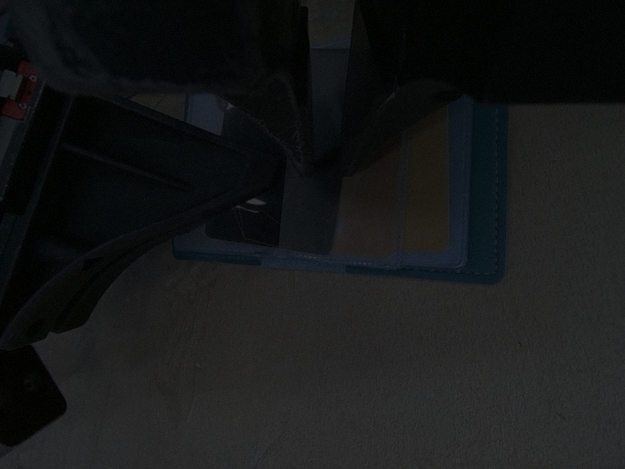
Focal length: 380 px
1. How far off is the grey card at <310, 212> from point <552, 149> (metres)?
0.089
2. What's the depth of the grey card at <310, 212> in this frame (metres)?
0.160
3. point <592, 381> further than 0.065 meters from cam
Yes
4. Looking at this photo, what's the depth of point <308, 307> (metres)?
0.163
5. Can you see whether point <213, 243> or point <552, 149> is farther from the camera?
point <213, 243>
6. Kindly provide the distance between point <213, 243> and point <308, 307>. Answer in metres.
0.064
